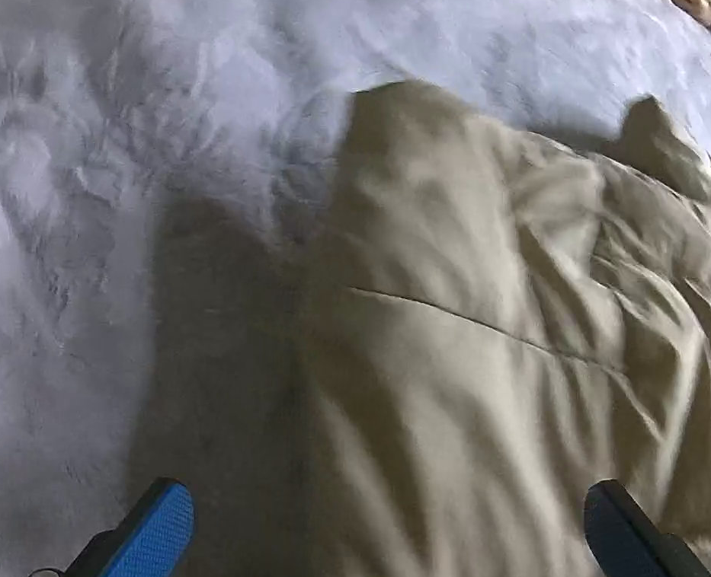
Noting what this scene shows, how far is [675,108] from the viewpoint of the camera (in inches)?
12.81

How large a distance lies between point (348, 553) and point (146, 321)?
120mm

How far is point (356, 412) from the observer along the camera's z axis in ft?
0.426

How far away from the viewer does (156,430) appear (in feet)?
0.542

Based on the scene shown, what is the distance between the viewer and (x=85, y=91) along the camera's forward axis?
0.667ft

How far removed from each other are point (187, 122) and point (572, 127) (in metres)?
0.228

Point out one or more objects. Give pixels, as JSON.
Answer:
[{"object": "beige quilted puffer jacket", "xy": [533, 359]}]

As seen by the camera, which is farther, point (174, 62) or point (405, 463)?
point (174, 62)

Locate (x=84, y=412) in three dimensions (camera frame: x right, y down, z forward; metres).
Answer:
(-0.108, 0.046, 0.160)

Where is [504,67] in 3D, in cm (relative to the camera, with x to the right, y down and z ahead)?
(9.3, -14.7, 27.3)

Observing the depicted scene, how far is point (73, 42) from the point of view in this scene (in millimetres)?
210

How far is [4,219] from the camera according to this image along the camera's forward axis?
174mm

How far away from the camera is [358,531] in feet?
0.385

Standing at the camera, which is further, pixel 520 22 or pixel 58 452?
pixel 520 22

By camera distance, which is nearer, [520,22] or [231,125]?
[231,125]

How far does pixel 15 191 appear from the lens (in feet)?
0.588

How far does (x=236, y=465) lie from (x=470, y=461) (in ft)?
0.305

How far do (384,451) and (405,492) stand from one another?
0.013 m
